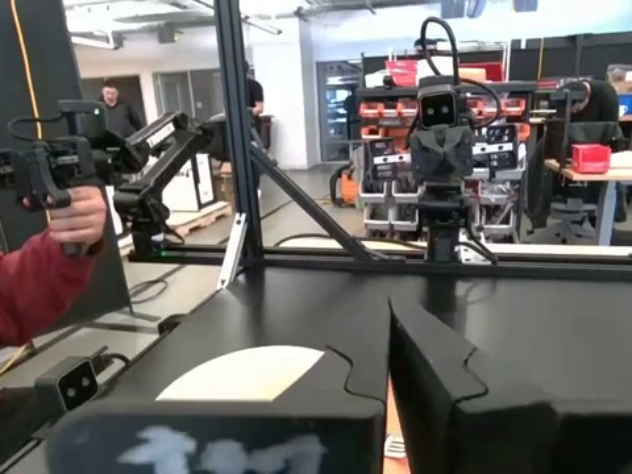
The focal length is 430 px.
Given the surface at column 9, row 441 and the surface at column 507, row 286, the farther one from the lens is the surface at column 507, row 286.
The camera sees the surface at column 436, row 121 at a depth of 553 millimeters.
Checking the surface at column 557, row 358 against the surface at column 285, row 87, the one with less depth is the surface at column 557, row 358.
The surface at column 603, row 340 appears at a camera distance of 503 millimeters.
